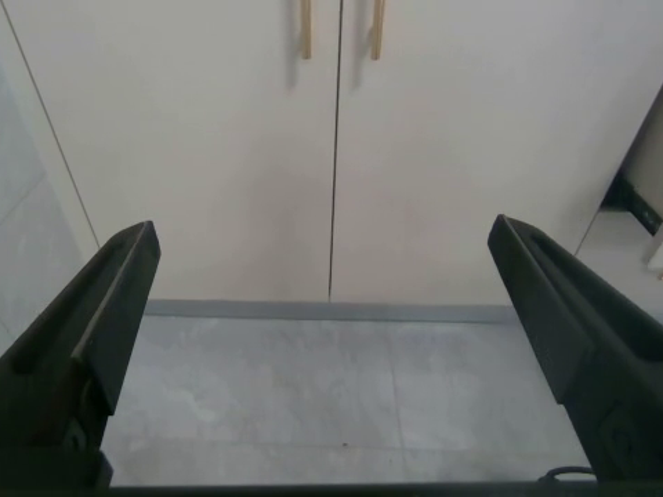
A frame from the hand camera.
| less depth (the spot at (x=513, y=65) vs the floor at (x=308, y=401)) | the spot at (x=513, y=65) |
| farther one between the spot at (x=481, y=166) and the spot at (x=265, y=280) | the spot at (x=265, y=280) |
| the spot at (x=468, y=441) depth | 83.2 centimetres |
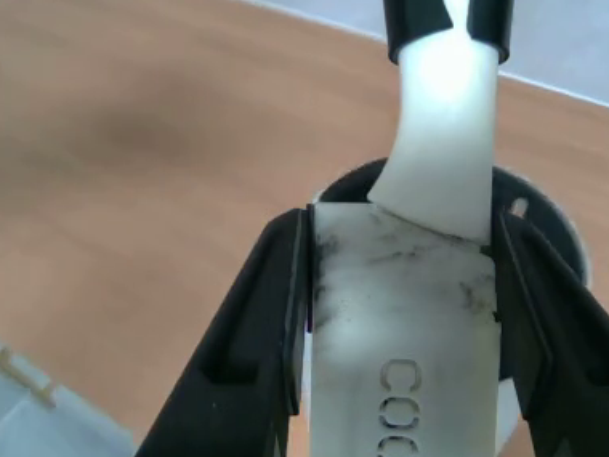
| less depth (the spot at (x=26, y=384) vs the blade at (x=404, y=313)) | the blade at (x=404, y=313) |
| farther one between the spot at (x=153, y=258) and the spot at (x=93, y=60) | the spot at (x=93, y=60) |
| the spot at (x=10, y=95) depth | 79.1 centimetres |
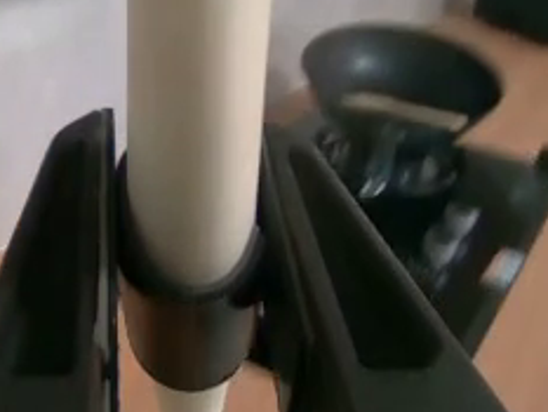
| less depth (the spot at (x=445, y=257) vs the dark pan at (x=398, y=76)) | the spot at (x=445, y=257) |
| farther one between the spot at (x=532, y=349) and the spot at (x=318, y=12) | the spot at (x=318, y=12) |
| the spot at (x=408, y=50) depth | 124.5 centimetres |
